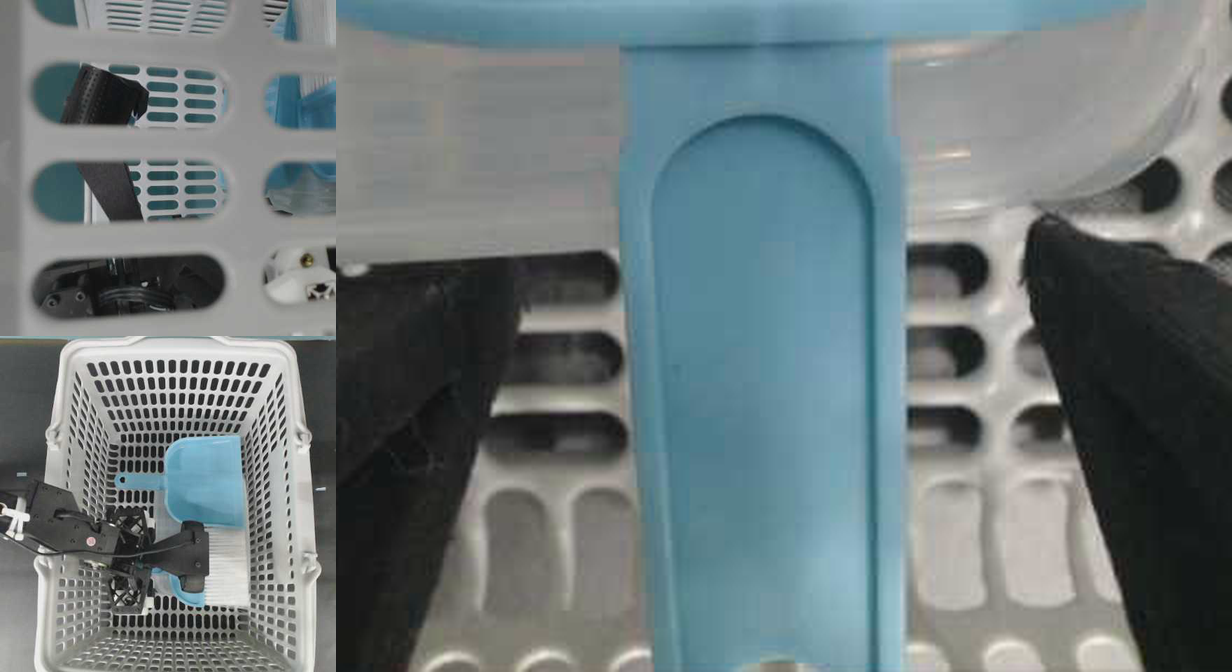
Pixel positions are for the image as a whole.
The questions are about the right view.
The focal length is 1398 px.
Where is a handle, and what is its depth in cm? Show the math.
Position in the image: (765, 406)
Endpoints: (630, 366), (905, 359)
Size in the image = sqrt((905 - 630)^2 + (366 - 359)^2) = 275 px
Actual size: about 2.6 cm
Depth = focal length * actual size / size in the image = 1398 * 2.6 / 275 = 13.2 cm
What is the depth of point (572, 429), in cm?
23.3
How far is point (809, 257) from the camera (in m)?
0.129
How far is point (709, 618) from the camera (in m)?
0.140
